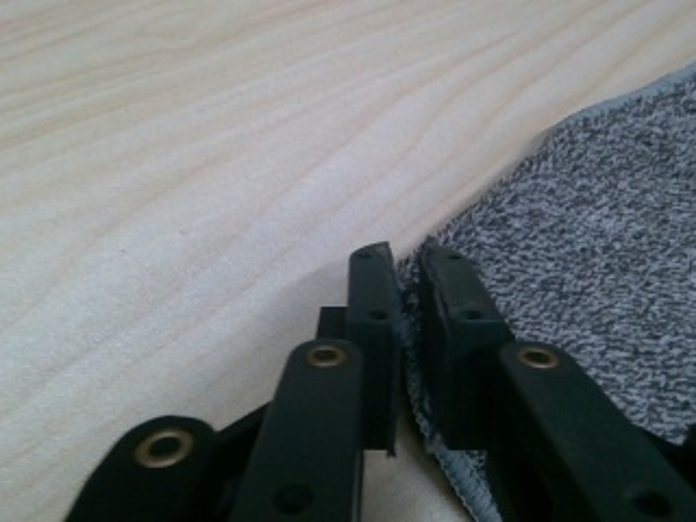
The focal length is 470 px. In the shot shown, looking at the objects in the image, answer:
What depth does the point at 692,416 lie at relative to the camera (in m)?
0.095

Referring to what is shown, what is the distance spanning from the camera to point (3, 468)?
0.306ft

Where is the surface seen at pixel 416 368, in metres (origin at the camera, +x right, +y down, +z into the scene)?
(0.014, 0.021, 0.092)

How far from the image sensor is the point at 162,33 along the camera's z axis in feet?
0.476

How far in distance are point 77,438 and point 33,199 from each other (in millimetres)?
59

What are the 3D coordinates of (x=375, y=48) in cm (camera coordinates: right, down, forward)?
(0.9, -7.0, 15.5)

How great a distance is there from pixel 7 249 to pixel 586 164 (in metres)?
0.154

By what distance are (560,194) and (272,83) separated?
0.089 meters

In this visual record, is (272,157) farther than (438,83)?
No

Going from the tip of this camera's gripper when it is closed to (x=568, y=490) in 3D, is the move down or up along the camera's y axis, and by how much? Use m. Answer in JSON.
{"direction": "down", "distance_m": 0.018}

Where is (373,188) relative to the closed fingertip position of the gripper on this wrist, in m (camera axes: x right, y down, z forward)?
(-0.007, -0.028, 0.019)

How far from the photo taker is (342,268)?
12.1 centimetres

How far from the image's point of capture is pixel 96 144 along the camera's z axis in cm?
12.6

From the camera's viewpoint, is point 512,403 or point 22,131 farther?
point 22,131

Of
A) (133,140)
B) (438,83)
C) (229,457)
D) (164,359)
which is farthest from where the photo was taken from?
(438,83)

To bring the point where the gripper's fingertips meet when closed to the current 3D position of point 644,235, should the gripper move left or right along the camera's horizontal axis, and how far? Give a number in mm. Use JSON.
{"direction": "right", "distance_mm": 67}

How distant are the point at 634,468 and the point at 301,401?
4.0 centimetres

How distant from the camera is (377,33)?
0.159m

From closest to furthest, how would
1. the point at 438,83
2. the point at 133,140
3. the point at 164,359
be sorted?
the point at 164,359 → the point at 133,140 → the point at 438,83

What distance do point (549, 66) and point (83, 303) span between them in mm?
163

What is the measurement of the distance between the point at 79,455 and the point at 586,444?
3.68 inches

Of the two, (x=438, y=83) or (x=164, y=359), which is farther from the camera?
(x=438, y=83)

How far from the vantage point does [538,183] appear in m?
0.129

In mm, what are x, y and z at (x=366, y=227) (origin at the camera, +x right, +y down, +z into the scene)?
(5, -9, 127)

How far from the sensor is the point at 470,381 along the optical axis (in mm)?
76

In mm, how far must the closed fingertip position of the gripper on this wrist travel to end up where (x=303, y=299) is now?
25

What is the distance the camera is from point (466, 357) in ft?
0.247
